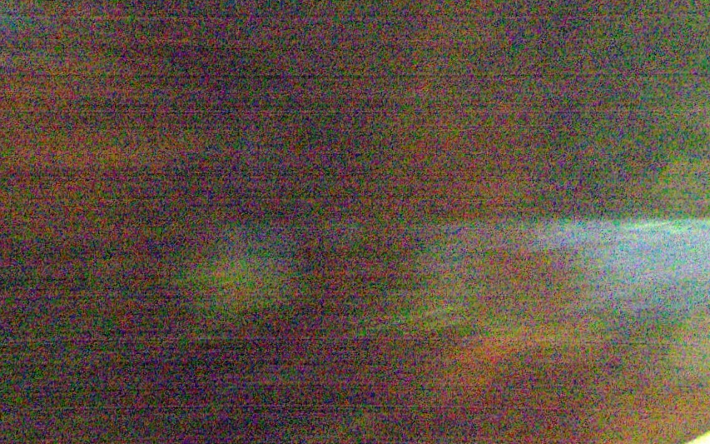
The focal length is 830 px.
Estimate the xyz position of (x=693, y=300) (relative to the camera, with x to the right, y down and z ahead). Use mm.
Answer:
(3946, 854, 10099)

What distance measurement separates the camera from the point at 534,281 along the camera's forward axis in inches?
480

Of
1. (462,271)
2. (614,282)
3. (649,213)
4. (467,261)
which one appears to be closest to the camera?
(467,261)

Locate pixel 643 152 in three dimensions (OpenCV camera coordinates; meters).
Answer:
(10.94, -2.61, 32.16)

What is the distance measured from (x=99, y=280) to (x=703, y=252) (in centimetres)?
1101

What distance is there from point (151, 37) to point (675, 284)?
8.31 meters

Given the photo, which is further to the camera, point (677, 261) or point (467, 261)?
point (677, 261)

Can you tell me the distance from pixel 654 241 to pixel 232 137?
14815mm

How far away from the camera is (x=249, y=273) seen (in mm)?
9064

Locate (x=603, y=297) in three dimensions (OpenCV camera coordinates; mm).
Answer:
(3110, 890, 10761)

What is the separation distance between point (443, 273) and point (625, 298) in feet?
13.7

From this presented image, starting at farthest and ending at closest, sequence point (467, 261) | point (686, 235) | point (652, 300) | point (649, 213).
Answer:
point (649, 213) > point (686, 235) > point (652, 300) > point (467, 261)

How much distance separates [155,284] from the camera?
35.1 ft

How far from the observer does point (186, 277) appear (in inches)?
352

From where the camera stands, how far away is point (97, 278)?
26.2 feet

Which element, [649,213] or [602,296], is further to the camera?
[649,213]

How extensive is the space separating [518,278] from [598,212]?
13.7m

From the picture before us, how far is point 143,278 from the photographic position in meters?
10.3

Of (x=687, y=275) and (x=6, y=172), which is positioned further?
(x=687, y=275)

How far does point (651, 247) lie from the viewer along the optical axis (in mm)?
15768

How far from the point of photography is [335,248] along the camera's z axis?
5192 millimetres

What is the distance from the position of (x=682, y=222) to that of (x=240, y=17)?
56.0 feet

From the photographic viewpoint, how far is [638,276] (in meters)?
12.4
